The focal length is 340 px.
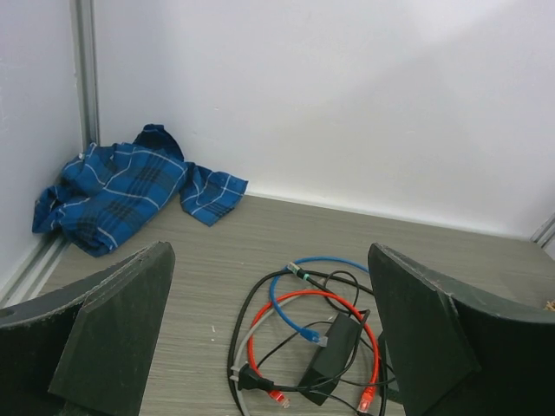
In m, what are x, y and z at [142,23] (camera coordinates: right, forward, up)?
(-0.244, 0.607, 0.335)

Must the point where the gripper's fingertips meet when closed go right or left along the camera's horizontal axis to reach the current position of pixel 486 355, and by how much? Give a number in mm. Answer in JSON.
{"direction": "right", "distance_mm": 45}

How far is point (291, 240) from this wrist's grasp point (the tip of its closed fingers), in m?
0.540

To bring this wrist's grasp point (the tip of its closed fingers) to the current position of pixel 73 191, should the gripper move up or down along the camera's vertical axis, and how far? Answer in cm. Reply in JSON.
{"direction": "up", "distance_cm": 4.9}

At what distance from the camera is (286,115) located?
0.721 meters

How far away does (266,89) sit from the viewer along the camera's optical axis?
0.688 meters

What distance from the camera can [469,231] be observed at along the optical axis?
0.892 m

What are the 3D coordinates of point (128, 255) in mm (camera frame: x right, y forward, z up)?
(-245, 554, -74)

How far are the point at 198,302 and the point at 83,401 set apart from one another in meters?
0.448

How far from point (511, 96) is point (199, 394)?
32.49 inches

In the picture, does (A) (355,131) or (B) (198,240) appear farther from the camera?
(A) (355,131)

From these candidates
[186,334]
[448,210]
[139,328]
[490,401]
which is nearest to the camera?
[490,401]

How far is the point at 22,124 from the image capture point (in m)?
0.486

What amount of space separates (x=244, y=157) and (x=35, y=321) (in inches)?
28.26

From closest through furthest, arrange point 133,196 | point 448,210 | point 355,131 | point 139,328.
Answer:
1. point 139,328
2. point 133,196
3. point 355,131
4. point 448,210

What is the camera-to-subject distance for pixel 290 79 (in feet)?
2.227

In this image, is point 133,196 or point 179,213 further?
point 179,213

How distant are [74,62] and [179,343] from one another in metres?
0.526

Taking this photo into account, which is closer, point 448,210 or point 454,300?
point 454,300

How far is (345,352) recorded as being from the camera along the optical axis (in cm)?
43.0

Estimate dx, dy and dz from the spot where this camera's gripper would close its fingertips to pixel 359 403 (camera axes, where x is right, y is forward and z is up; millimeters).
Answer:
(107, 282, -229)

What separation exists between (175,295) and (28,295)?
0.194 metres

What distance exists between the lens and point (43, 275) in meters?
0.488

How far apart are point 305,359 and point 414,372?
0.406m

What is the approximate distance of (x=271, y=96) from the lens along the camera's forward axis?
697 mm

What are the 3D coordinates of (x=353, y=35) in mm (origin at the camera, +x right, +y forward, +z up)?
(142, 640, 331)

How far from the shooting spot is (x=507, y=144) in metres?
0.794
